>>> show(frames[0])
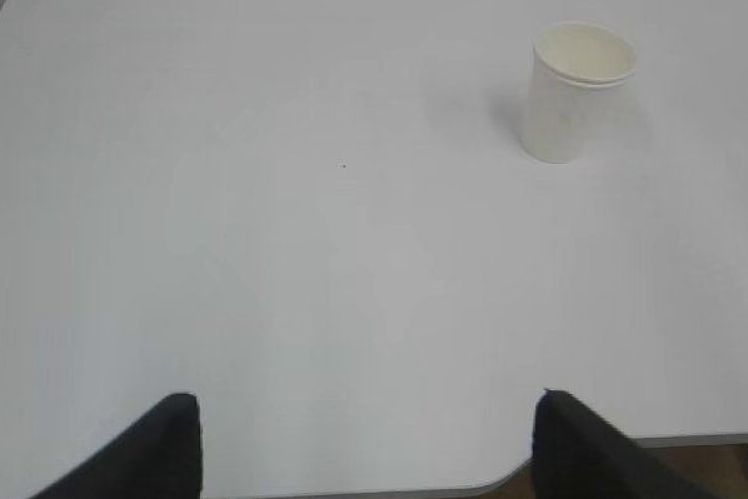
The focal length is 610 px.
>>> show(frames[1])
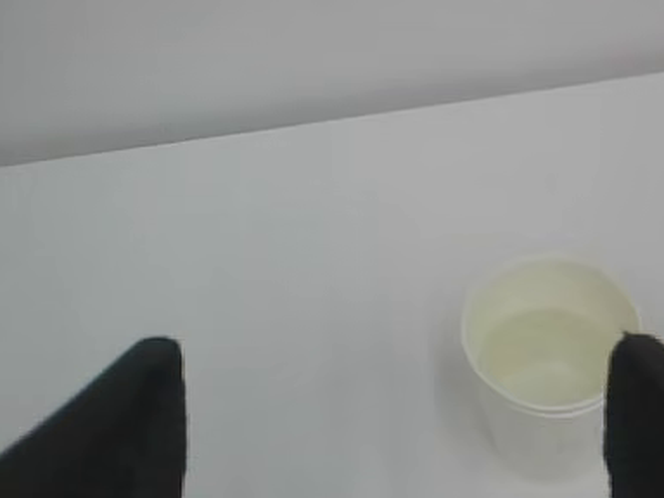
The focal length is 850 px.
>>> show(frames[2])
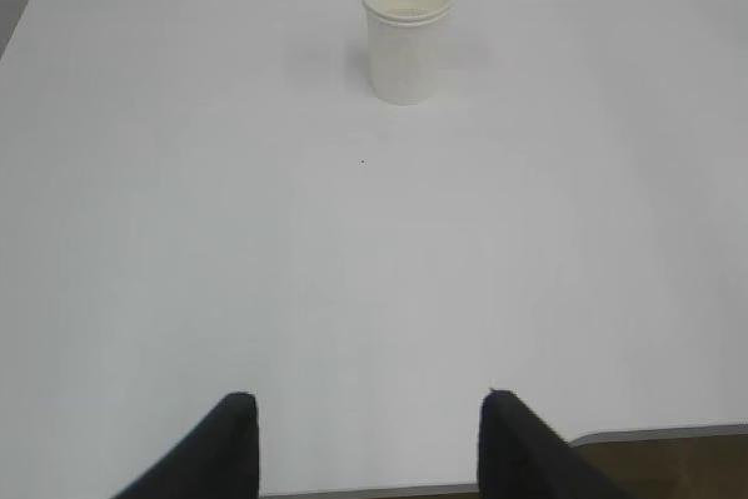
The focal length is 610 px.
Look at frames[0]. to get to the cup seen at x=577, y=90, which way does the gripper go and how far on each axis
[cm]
Right by 15.4 cm; up by 3.8 cm; forward by 36.3 cm
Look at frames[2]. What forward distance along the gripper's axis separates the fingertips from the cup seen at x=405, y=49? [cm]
42.4 cm
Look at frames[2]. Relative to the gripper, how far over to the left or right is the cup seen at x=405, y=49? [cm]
Right by 3.3 cm
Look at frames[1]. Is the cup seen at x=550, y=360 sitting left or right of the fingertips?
Right
